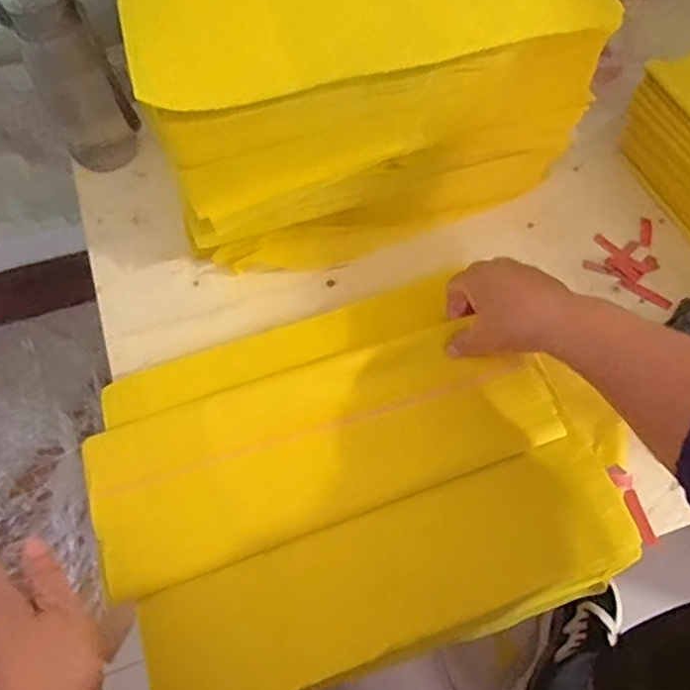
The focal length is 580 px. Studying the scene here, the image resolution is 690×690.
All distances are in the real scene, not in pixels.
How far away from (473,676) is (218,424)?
0.570 metres

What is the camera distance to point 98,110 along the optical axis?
22.71 inches

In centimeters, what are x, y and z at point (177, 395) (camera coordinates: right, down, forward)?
(-13.9, 4.2, 48.2)

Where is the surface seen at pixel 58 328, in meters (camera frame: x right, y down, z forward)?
(-0.484, -0.028, 0.983)

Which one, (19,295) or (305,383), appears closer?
(305,383)

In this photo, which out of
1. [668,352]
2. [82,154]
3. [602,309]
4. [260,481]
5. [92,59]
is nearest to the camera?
[668,352]

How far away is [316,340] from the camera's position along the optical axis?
51.0 centimetres

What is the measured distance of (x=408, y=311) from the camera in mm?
507

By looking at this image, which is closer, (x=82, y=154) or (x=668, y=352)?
(x=668, y=352)

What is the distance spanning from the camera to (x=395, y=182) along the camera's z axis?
53.9cm

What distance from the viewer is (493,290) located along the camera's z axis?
432mm

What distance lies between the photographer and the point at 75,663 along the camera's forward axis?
1.042 ft

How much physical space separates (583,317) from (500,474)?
5.81 inches

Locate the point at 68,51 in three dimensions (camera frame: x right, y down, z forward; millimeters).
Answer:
(-251, -266, 539)

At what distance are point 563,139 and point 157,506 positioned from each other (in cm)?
48.4

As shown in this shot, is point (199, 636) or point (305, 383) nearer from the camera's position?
point (199, 636)

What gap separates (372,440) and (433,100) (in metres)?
0.275

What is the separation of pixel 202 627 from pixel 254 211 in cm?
32.9

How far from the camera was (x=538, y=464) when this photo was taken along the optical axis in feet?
1.476

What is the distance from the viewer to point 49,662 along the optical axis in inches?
12.35

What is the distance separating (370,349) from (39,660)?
12.48 inches

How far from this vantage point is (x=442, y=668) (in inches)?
30.25

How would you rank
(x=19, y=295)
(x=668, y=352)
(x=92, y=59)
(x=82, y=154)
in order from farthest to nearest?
(x=19, y=295) > (x=82, y=154) > (x=92, y=59) > (x=668, y=352)
